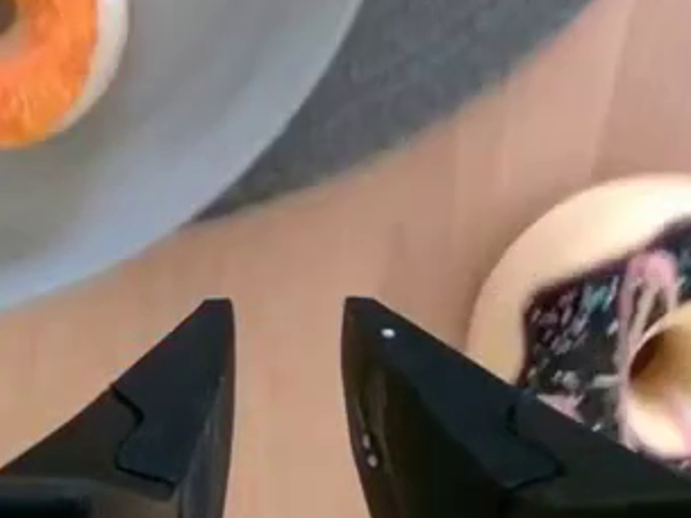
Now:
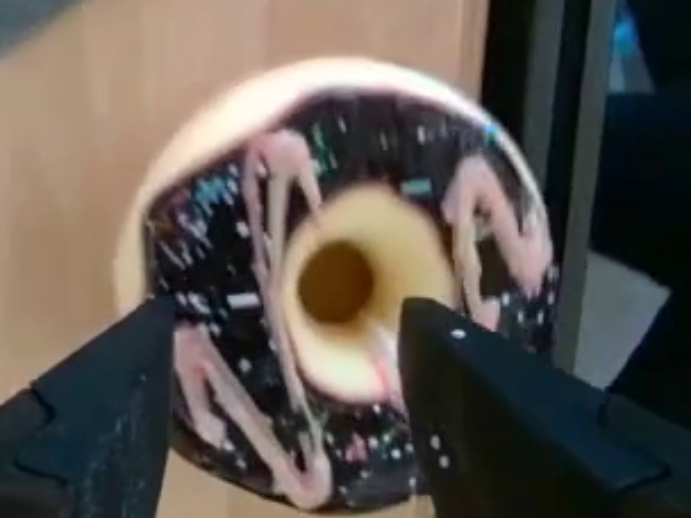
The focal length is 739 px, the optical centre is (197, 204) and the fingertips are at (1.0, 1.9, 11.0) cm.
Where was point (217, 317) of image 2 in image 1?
[582, 390]
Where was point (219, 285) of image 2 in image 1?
[586, 367]
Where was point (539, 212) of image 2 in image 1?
out of view
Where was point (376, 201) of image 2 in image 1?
out of view
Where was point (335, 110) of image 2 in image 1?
out of view
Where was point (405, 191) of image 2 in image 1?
out of view
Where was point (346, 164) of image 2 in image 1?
out of view
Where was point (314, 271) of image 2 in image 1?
[641, 352]
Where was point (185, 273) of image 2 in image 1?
[560, 356]
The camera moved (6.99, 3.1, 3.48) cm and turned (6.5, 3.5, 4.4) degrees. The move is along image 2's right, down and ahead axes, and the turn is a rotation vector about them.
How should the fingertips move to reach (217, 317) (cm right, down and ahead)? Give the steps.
Match in image 1: (582, 390)
Lens distortion: small
Without the rotation = (582, 390) rotated by (-6.5, -3.5, -4.4) degrees = (554, 446)
Parallax in x = 554 - 217 = 337 px
Pixels from centre = 554 - 197 = 357 px
Depth = (focal length * move right - pixels from centre * move ahead) / parallax = (739 * 6.99 - 357 * 3.48) / 337 = (5165.61 - 1242.36) / 337 = 3923.25 / 337 = 11.6 cm
Right of the camera = (x - centre x) * depth / focal length = (217 - 197) * 11.6 / 739 = 0.3 cm
Down from the camera = (y - centre y) * depth / focal length = (317 - 204) * 11.6 / 739 = 1.8 cm
From the fingertips = (right, down, depth) - fingertips = (0.3, 1.8, 11.6) - (1.0, 1.9, 11.0) = (-0.7, -0.1, 0.6) cm
If I closed now, would that point be between the fingertips? maybe
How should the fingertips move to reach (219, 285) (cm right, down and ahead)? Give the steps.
Match in image 1: (586, 367)
Lens distortion: small
Without the rotation = (586, 367) rotated by (-6.5, -3.5, -4.4) degrees = (555, 422)
Parallax in x = 555 - 219 = 336 px
Pixels from centre = 555 - 197 = 358 px
Depth = (focal length * move right - pixels from centre * move ahead) / parallax = (739 * 6.99 - 358 * 3.48) / 336 = (5165.61 - 1245.84) / 336 = 3919.77 / 336 = 11.7 cm
Right of the camera = (x - centre x) * depth / focal length = (219 - 197) * 11.7 / 739 = 0.3 cm
Down from the camera = (y - centre y) * depth / focal length = (285 - 204) * 11.7 / 739 = 1.3 cm
From the fingertips = (right, down, depth) - fingertips = (0.3, 1.3, 11.7) - (1.0, 1.9, 11.0) = (-0.7, -0.6, 0.7) cm
If I closed now, would that point be between the fingertips? maybe
